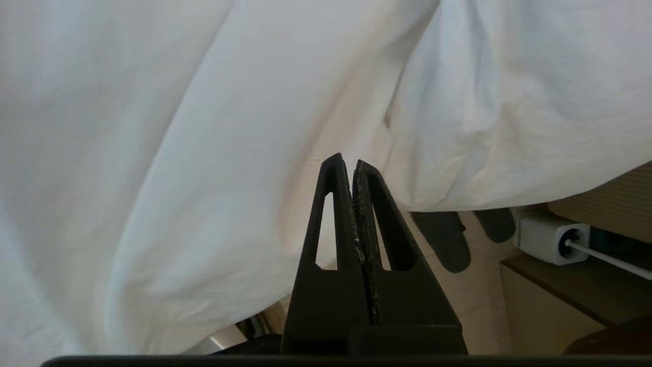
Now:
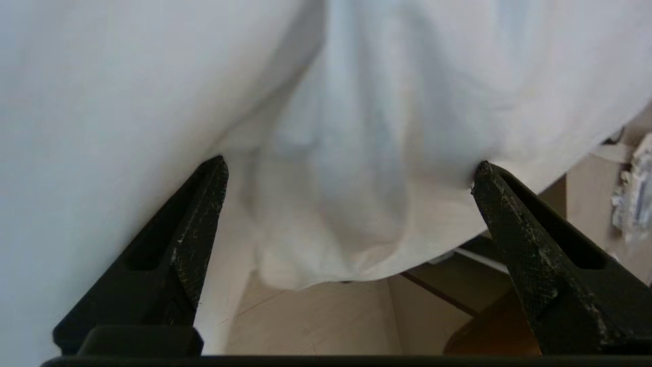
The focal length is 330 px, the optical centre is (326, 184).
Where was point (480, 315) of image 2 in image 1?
[617, 327]
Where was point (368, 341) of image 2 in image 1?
[474, 339]
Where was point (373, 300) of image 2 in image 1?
[484, 296]
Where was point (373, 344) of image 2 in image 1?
[480, 343]
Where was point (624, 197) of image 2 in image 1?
out of view
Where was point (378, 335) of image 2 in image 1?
[486, 335]
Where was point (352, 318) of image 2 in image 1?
[459, 311]
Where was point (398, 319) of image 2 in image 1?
[512, 322]
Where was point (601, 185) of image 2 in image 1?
out of view
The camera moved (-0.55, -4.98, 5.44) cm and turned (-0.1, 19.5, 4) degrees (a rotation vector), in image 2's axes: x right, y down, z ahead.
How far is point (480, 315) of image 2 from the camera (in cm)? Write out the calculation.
Same point in image 1: (617, 327)
Lens distortion: small
With the camera's turn undone = (617, 327) rotated by (0.1, -19.5, -4) degrees = (465, 285)
Parallax in y = 285 − 315 = -30 px
Pixels from centre = 285 − 184 = 101 px
Depth = (focal length × move down − pixels from centre × move ahead) ÷ parallax = (330 × (-4.98) − 101 × 5.44) ÷ (-30) = (-1643.4 − 549.44) ÷ (-30) = -2192.84 ÷ (-30) = 73.1 cm
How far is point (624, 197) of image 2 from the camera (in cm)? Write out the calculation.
Same point in image 1: out of view, so can't triangulate
Depth ≈ 50.9 cm
